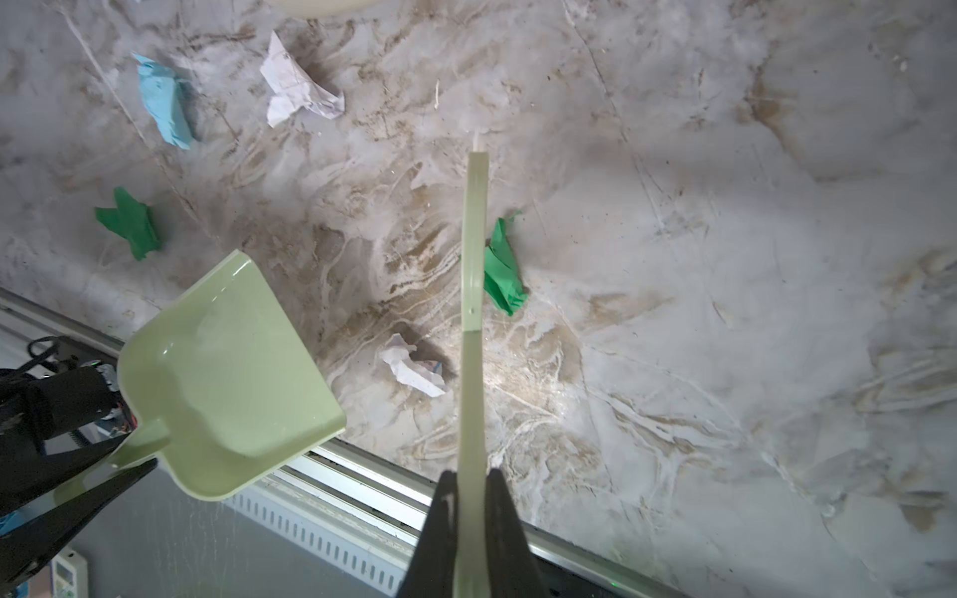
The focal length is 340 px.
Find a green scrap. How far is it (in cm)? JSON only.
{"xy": [502, 274], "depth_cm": 24.6}
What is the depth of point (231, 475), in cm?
23.6
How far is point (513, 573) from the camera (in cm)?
6.0
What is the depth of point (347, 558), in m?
0.360
